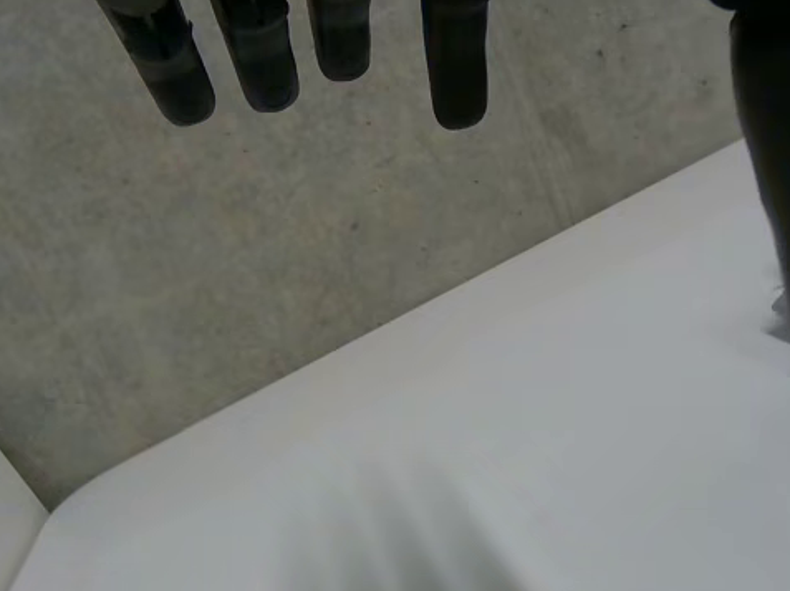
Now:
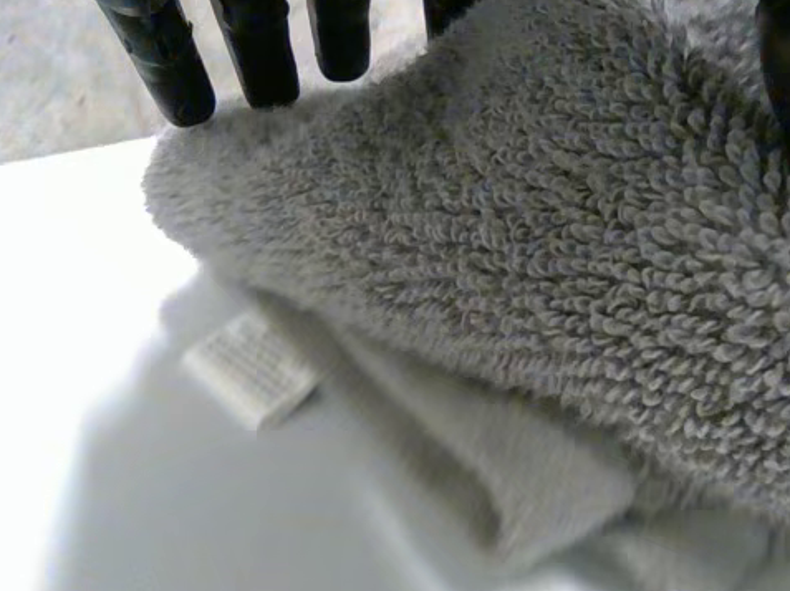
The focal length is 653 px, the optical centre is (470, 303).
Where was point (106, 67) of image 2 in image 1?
[532, 184]
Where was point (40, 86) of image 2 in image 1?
[494, 211]
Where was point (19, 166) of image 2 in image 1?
[498, 273]
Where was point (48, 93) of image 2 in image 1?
[500, 214]
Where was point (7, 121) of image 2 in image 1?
[478, 242]
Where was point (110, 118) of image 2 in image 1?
[538, 221]
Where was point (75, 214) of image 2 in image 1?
[606, 302]
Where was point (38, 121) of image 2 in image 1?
[495, 236]
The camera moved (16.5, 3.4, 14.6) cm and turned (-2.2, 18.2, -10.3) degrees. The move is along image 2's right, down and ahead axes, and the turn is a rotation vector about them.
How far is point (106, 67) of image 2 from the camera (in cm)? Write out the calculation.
Same point in image 1: (532, 184)
Lens distortion: small
Corrected for the turn = (532, 184) rotated by (2.2, -18.2, 10.3) degrees = (346, 150)
Disparity in x = 346 - 106 = 240 px
Pixels from centre = 346 - 470 = -124 px
Depth = (focal length * move right - pixels from centre * move ahead) / disparity = (653 * 16.5 - (-124) * 14.6) / 240 = (10774.5 - (-1810.4)) / 240 = 12584.9 / 240 = 52.4 cm
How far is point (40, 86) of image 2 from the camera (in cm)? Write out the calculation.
Same point in image 1: (494, 211)
Lens distortion: small
Corrected for the turn = (494, 211) rotated by (2.2, -18.2, 10.3) degrees = (302, 168)
Disparity in x = 302 - 40 = 262 px
Pixels from centre = 302 - 470 = -168 px
Depth = (focal length * move right - pixels from centre * move ahead) / disparity = (653 * 16.5 - (-168) * 14.6) / 262 = (10774.5 - (-2452.8)) / 262 = 13227.3 / 262 = 50.5 cm
